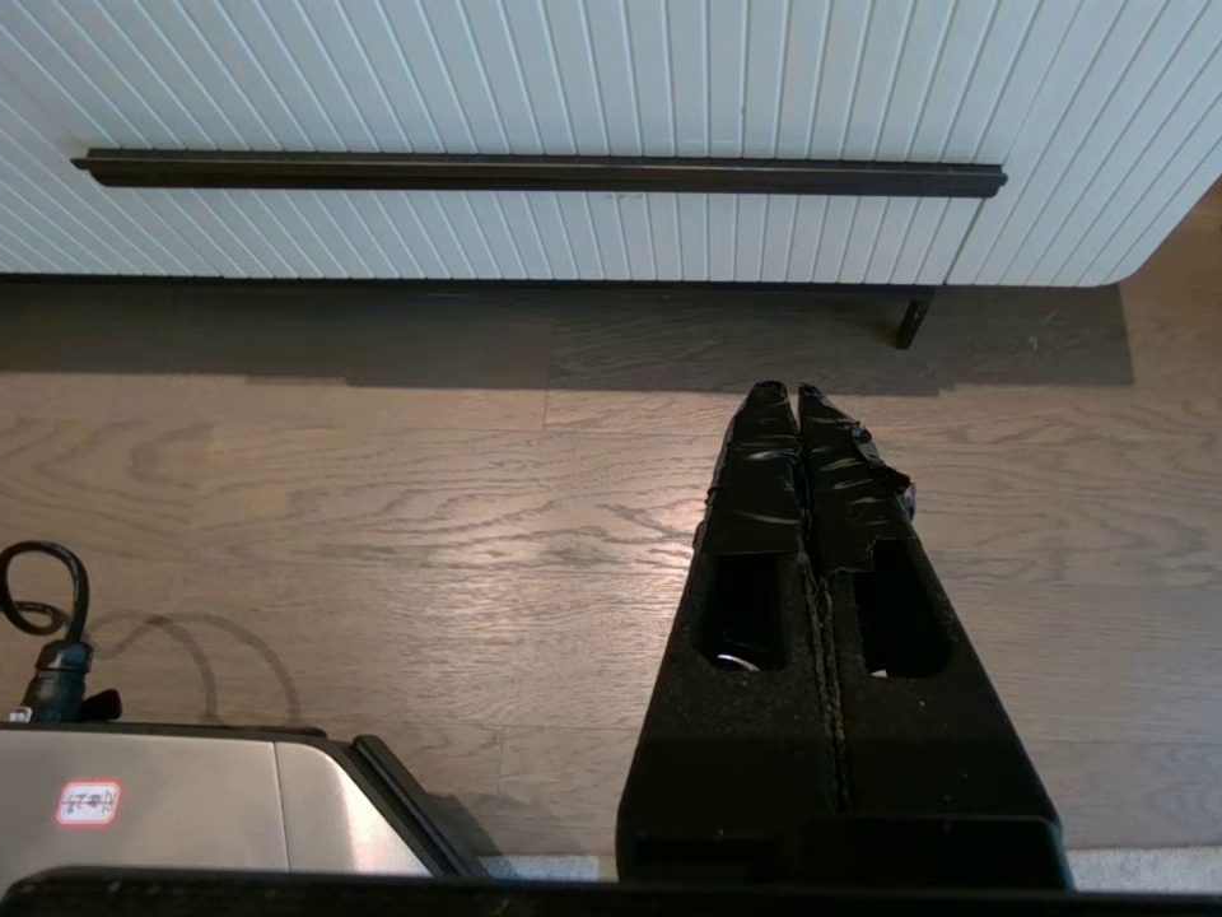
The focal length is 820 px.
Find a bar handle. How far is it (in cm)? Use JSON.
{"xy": [542, 173], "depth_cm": 52.6}
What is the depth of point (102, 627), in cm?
70.5
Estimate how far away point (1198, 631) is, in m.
0.686
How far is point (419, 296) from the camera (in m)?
0.804
